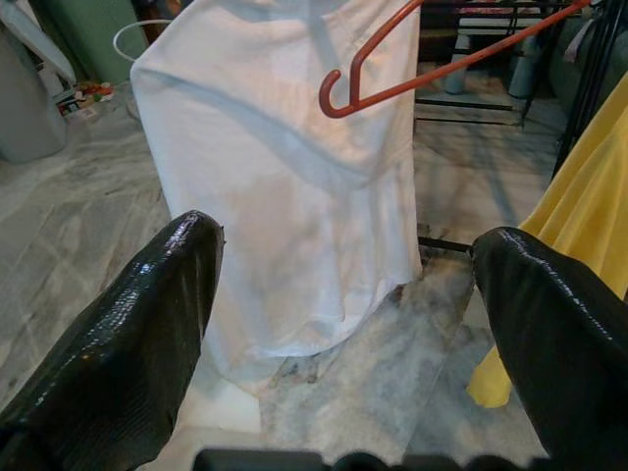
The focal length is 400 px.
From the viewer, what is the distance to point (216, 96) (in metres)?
0.41

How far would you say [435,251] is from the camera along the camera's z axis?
1.03 meters

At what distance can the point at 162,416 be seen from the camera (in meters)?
0.07

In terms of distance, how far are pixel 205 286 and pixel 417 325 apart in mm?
870

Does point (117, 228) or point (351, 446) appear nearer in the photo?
point (351, 446)

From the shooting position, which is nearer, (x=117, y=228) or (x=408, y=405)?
(x=408, y=405)

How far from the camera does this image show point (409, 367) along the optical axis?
0.83 metres

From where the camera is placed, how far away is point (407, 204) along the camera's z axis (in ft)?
2.31

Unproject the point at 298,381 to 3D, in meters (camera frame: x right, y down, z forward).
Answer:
(-0.029, 0.306, 0.836)

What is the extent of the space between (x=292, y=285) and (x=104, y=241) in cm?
81.5

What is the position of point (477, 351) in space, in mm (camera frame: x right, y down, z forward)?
(347, 247, 840)

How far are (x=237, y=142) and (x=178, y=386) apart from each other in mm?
403

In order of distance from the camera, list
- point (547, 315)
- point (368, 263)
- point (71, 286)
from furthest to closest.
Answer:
point (71, 286) → point (368, 263) → point (547, 315)

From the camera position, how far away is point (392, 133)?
56.7 centimetres

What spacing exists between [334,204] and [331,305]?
22.2cm

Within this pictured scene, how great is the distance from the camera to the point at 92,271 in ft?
3.66

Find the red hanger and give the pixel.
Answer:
(414, 83)

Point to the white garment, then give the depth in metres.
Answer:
(285, 177), 0.509 metres

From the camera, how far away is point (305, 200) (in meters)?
0.55
